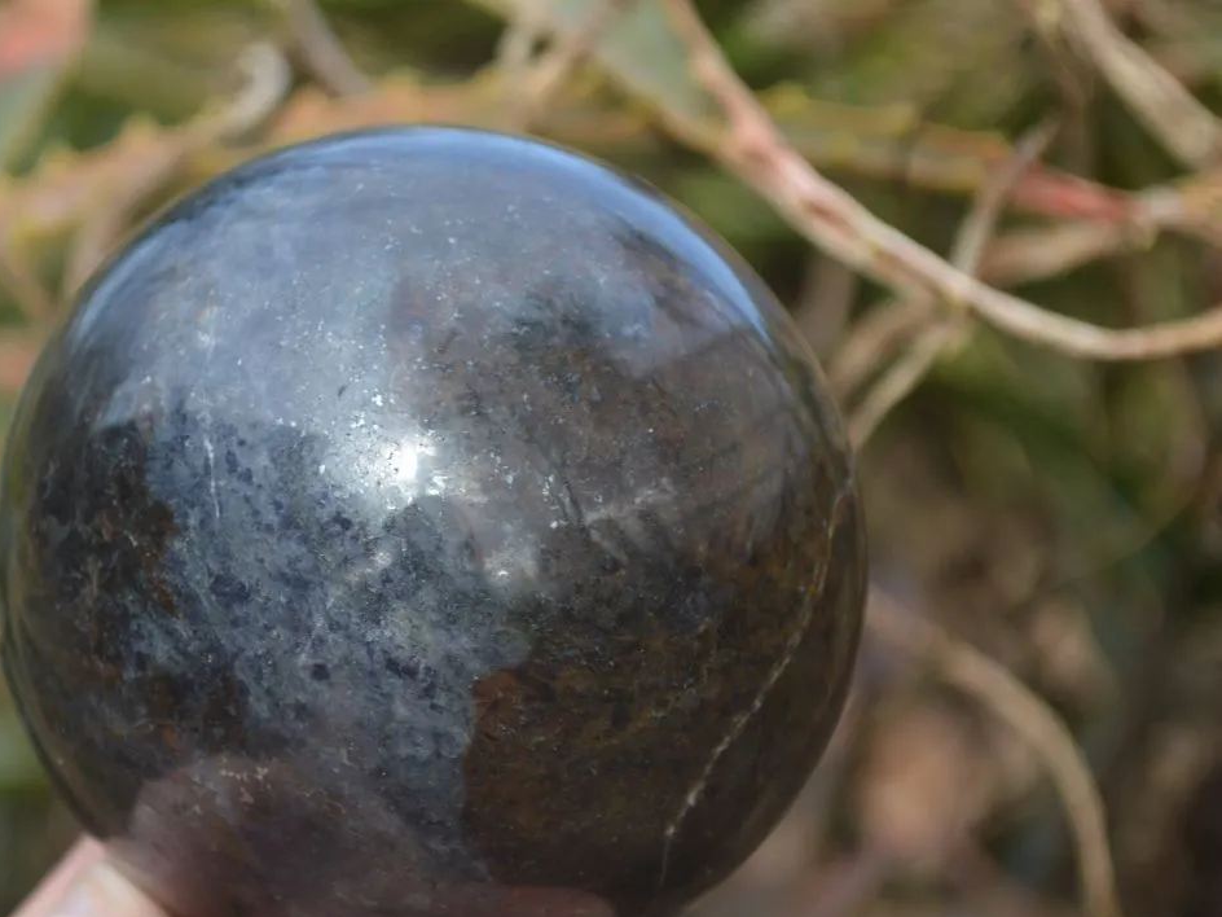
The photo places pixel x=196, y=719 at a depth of 24.4 cm.
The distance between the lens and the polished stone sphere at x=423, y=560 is 23.6 cm.
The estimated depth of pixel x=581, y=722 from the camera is 24.0 cm.
